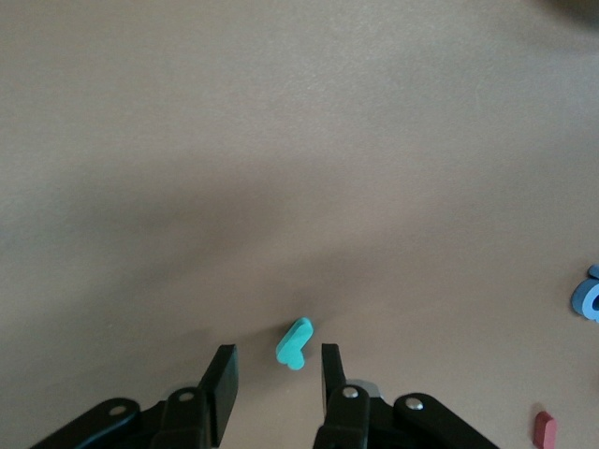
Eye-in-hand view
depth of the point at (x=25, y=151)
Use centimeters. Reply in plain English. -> The point at (x=25, y=151) has a depth from the camera of 16.1 centimeters.
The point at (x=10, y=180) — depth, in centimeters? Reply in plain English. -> Seen from the camera, the point at (x=10, y=180) lies at a depth of 16.2 centimeters.
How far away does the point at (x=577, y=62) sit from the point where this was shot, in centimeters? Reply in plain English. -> Looking through the camera, the point at (x=577, y=62) is about 19.0 centimeters away.
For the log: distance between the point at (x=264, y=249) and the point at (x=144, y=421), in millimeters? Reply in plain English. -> Straight-line distance, the point at (x=264, y=249) to the point at (x=144, y=421): 96 millimeters.
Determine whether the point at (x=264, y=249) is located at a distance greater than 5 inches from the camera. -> Yes
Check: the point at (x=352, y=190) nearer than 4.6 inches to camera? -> No
